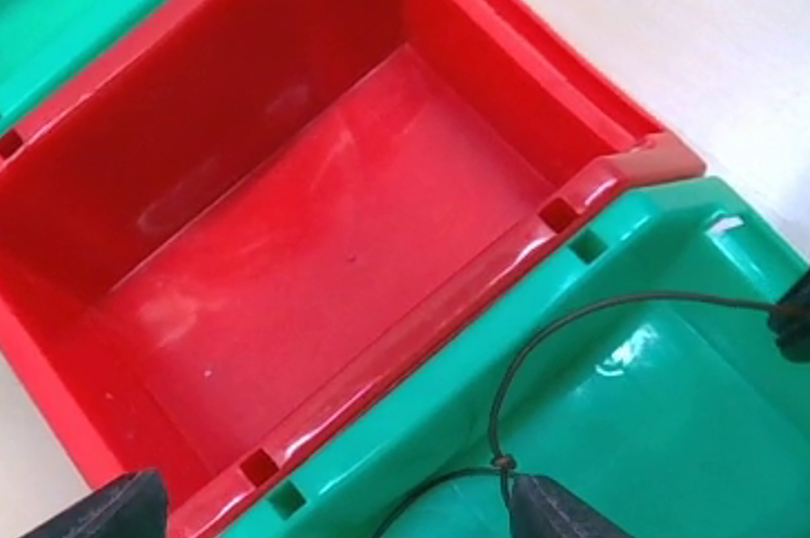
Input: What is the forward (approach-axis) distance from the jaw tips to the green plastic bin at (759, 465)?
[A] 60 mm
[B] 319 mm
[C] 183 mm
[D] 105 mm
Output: [A]
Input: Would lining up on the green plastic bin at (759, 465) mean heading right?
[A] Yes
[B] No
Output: [A]
